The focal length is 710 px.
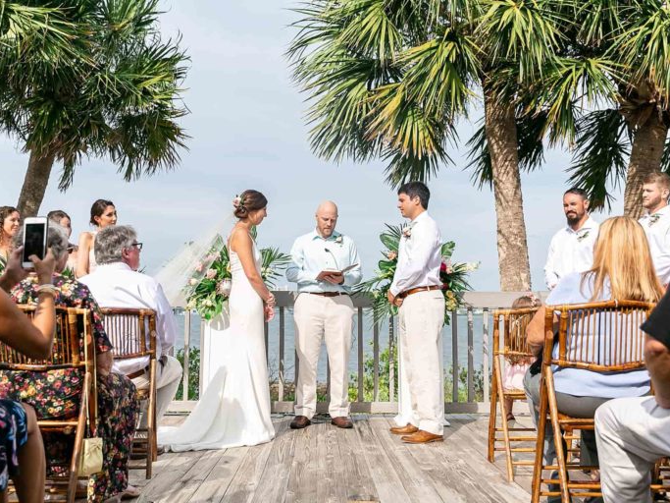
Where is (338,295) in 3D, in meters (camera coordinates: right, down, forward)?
(0.03, 0.36, 5.87)

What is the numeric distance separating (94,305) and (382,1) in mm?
7719

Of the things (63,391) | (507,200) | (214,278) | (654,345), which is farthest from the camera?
(507,200)

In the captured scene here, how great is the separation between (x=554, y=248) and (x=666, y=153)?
7051mm

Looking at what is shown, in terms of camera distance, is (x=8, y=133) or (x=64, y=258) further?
(x=8, y=133)

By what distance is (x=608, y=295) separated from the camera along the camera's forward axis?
10.2 ft

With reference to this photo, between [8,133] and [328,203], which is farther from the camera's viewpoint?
[8,133]

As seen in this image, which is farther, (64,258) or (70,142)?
(70,142)

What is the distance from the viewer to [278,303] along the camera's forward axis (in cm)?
635

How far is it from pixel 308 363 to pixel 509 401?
5.56ft

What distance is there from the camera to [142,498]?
3694 millimetres

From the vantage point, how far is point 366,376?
31.5 feet

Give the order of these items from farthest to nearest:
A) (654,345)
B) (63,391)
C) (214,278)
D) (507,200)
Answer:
1. (507,200)
2. (214,278)
3. (63,391)
4. (654,345)

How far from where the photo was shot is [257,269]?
555cm

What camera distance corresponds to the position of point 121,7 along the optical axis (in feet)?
41.9

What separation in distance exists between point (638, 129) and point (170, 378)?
8244 millimetres

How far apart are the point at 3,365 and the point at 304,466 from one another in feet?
6.97

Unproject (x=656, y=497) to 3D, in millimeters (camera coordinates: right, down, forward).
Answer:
(1620, 1237, 3574)

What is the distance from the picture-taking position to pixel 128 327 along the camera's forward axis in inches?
159

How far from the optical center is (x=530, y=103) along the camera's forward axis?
997 cm

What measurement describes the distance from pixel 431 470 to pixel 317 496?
37.3 inches

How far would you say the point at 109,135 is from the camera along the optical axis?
1308 cm

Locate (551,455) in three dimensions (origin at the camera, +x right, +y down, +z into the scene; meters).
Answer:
(1.14, 1.07, 3.73)
